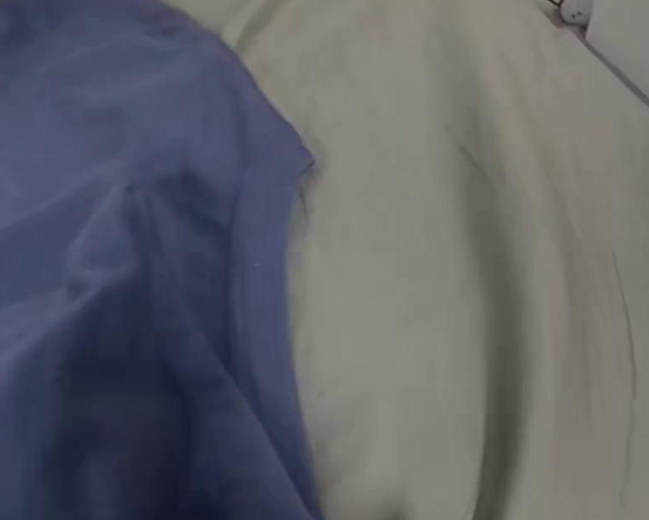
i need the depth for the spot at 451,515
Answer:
99mm
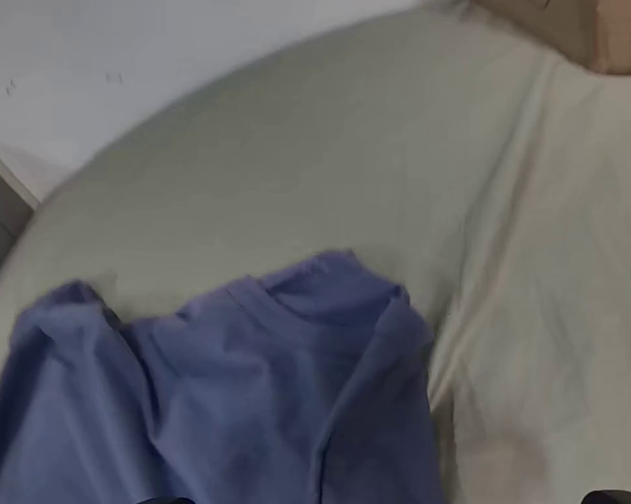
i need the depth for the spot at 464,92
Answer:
355mm
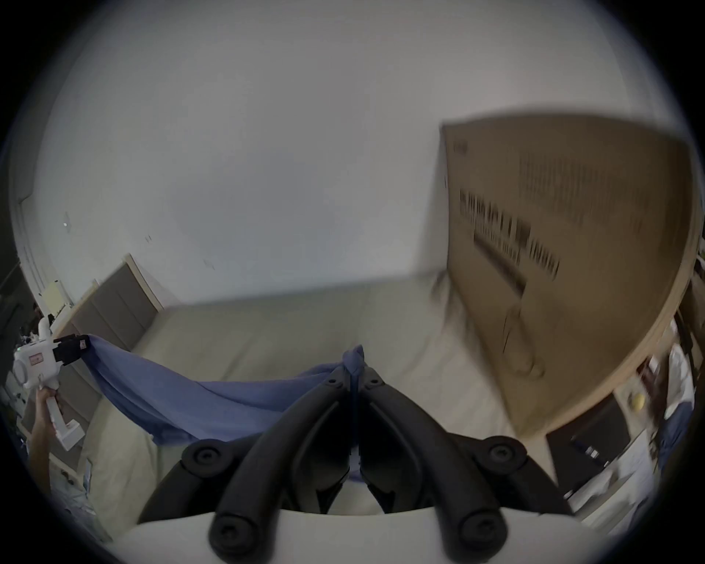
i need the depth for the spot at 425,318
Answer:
525mm
